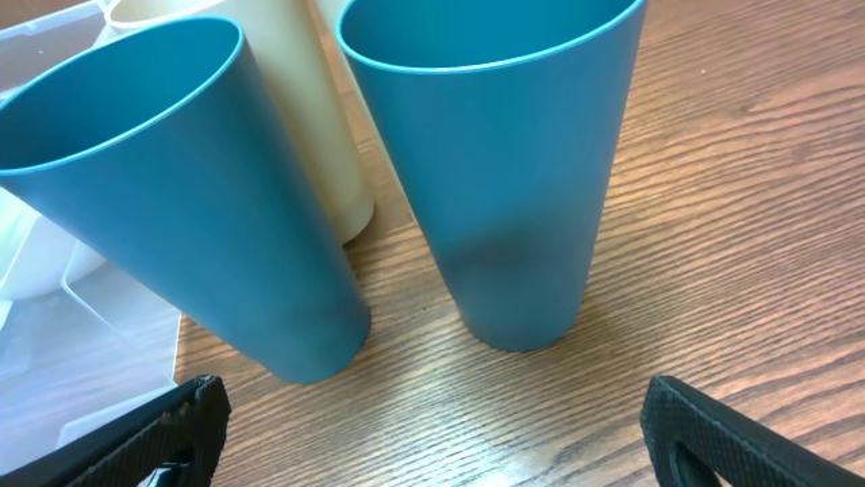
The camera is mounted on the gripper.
Operator: What distance is the blue cups from the camera at? Reply in plain English.
Robot: Measured from the camera, the blue cups is 0.134 m away.
Operator: How much should the hand move up or down, in its own frame, to line up with the blue cups? Reply in plain English.
Robot: Looking through the wrist camera, the vertical separation between the gripper's forward line and the blue cups is 0.026 m up.
Operator: What is the lateral distance, with direction, from the gripper tips to the blue cups? Reply in plain English.
Robot: The left/right displacement of the blue cups relative to the tool tip is 0.078 m to the left.
